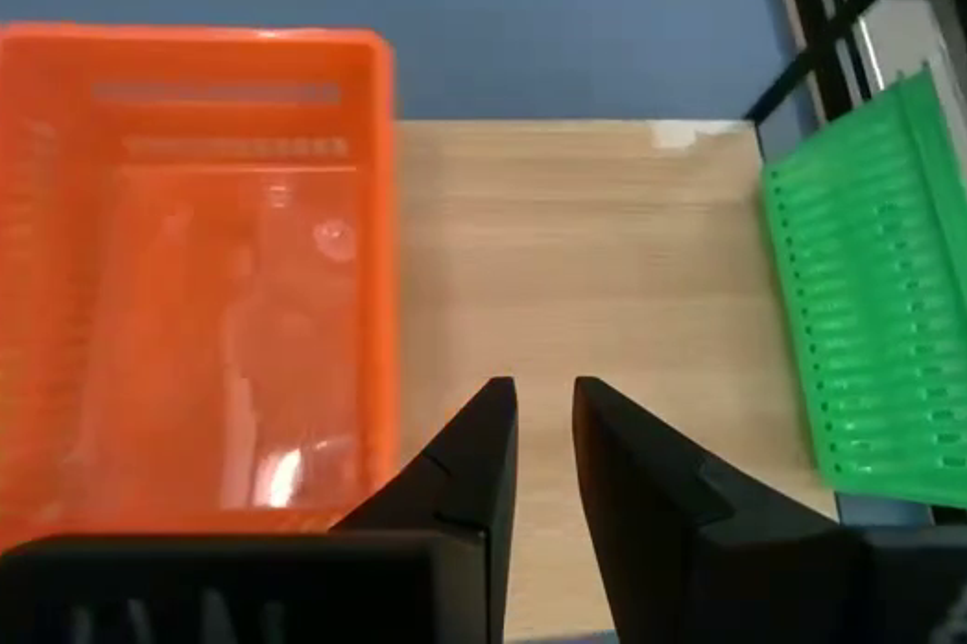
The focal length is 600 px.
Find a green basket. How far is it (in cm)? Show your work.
Pixel: (870, 190)
Edge pixels: (832, 127), (949, 504)
Apparent span = sqrt((949 - 832)^2 + (504 - 127)^2) = 395 px
Real span ≈ 14.0 cm
Depth = focal length * real span / apparent span = 600 * 14.0 / 395 = 21.3 cm
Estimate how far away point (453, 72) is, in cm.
30.6
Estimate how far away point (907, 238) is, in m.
0.202
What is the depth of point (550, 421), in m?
0.224
